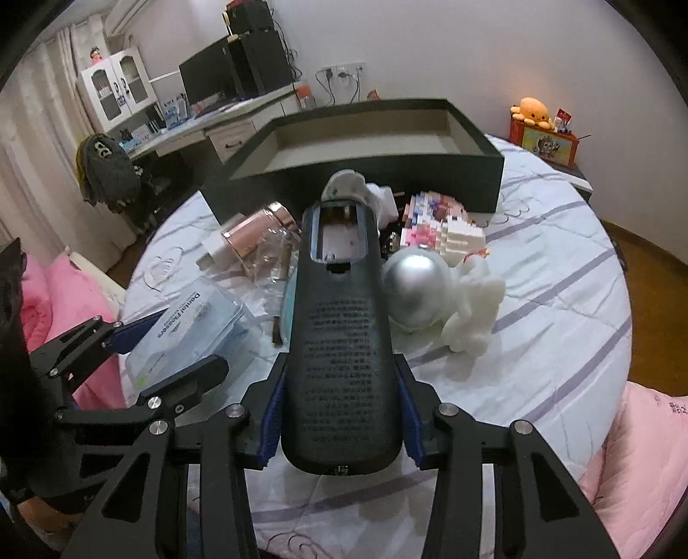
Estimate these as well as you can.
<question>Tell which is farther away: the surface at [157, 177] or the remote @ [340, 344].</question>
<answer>the surface at [157, 177]</answer>
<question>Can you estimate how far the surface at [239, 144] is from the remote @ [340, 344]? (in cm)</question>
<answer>approx. 128.0 centimetres</answer>
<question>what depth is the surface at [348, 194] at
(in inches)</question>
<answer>approx. 7.1 inches</answer>
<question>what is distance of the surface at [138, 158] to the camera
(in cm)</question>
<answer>approx. 127.6 centimetres</answer>
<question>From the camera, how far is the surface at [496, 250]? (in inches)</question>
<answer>approx. 6.9 inches</answer>
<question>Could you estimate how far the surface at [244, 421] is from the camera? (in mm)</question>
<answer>approx. 73 millimetres</answer>
